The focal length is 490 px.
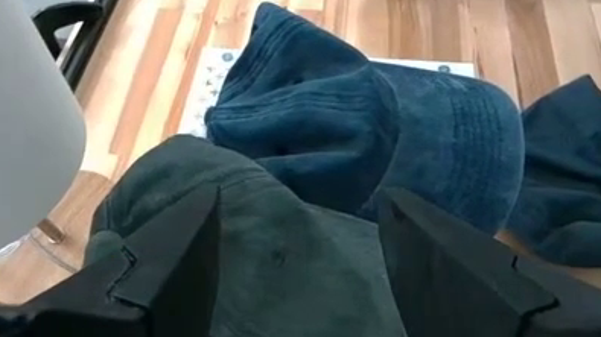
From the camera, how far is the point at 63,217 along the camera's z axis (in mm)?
441

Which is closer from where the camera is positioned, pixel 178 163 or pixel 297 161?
pixel 178 163

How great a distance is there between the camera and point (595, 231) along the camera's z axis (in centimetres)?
41.0

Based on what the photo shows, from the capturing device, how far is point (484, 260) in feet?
0.24

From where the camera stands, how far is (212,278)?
94 millimetres

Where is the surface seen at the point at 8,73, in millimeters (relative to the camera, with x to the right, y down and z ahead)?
(-145, -47, 229)

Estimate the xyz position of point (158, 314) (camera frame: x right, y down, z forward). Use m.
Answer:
(-0.018, 0.018, 0.062)

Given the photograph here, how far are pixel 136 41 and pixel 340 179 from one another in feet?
1.37

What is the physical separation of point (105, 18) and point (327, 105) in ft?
1.45

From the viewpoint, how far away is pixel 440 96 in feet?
1.07

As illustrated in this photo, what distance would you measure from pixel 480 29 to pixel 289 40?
0.35 metres

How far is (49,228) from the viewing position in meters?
0.42

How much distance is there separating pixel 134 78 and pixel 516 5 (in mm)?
471

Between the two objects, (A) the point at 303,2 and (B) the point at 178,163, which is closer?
(B) the point at 178,163

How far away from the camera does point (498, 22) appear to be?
59.6 cm

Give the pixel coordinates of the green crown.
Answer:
(292,296)

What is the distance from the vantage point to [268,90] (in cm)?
33.7

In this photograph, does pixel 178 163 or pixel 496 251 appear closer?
pixel 496 251
